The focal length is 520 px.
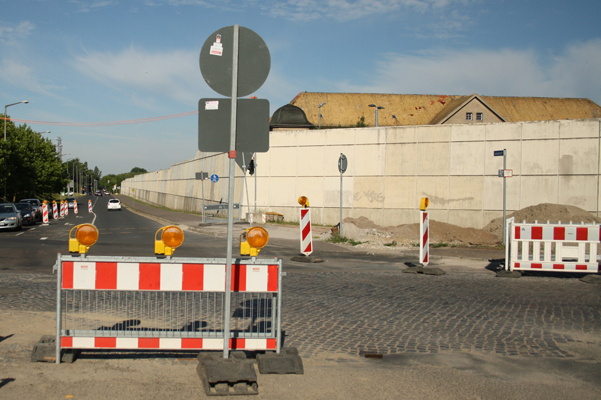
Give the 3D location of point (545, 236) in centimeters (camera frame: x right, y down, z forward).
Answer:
(545, 81, 1147)

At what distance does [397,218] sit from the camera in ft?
79.9

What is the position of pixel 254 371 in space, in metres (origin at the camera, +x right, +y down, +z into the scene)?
(-0.39, 1.46, 4.38)

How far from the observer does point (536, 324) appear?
707cm

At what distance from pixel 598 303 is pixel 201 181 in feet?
133

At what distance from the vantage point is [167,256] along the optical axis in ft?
15.9

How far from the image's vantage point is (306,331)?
6.29m

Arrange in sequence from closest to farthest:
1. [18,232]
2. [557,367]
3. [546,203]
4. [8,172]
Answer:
[557,367] < [546,203] < [18,232] < [8,172]

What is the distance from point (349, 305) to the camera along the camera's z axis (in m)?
7.99

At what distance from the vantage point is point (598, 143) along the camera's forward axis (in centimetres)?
2109

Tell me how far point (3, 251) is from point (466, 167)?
59.8ft

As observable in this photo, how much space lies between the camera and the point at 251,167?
26766 mm

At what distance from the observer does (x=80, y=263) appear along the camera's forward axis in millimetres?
4723

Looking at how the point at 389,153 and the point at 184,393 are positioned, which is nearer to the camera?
the point at 184,393

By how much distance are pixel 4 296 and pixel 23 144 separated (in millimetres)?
51308

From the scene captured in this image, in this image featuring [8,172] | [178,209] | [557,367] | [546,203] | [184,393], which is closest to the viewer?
[184,393]

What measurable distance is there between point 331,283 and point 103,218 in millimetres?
31263

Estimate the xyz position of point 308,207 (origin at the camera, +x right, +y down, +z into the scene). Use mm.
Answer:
(208, 208, 14258)

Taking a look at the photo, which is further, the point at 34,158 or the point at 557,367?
the point at 34,158

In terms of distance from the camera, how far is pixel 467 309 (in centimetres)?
799

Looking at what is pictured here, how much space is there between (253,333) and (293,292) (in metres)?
3.79

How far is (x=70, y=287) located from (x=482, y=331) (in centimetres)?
491

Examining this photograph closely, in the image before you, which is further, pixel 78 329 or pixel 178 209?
pixel 178 209
